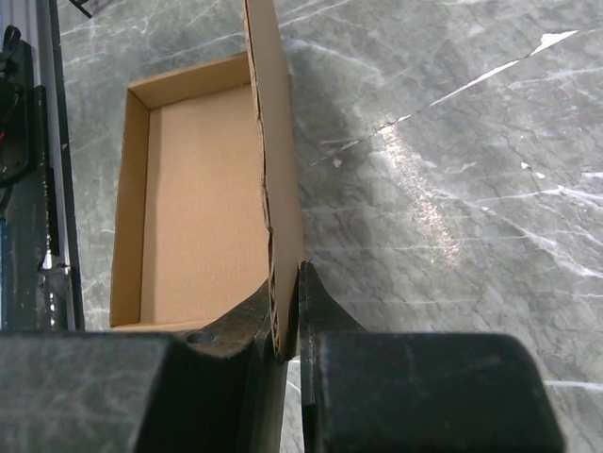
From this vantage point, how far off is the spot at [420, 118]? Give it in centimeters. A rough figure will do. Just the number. 26
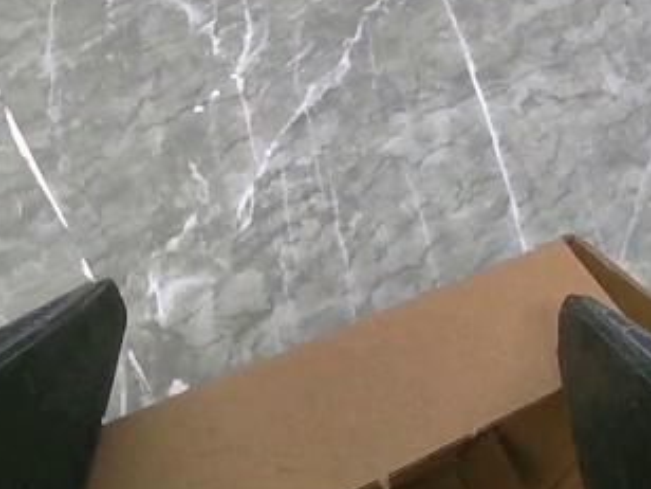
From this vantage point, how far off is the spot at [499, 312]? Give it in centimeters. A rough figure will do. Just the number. 16
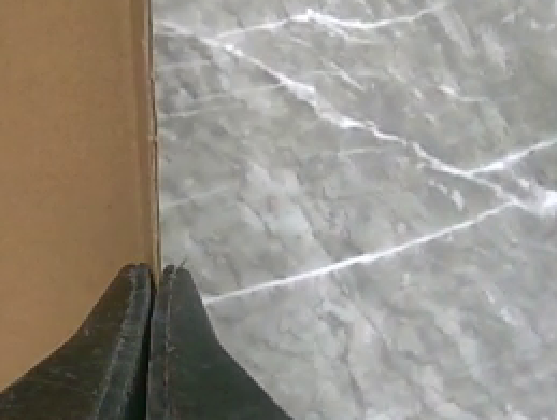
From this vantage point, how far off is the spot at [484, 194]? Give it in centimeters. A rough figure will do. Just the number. 40
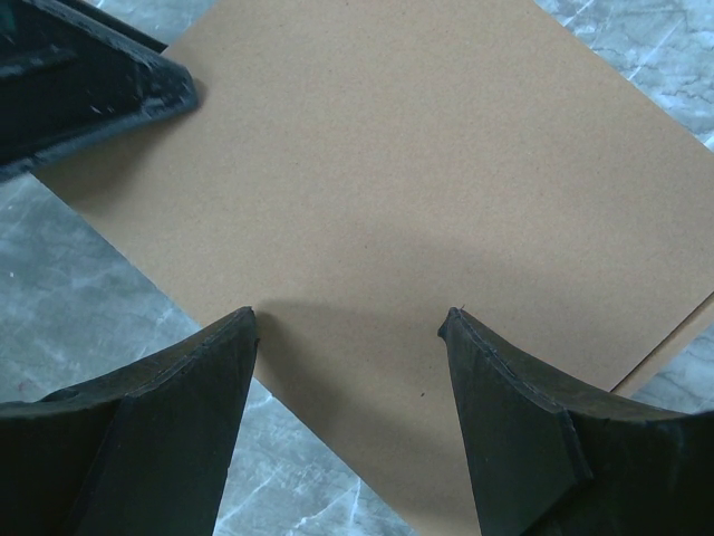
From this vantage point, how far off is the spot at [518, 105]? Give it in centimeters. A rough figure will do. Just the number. 15
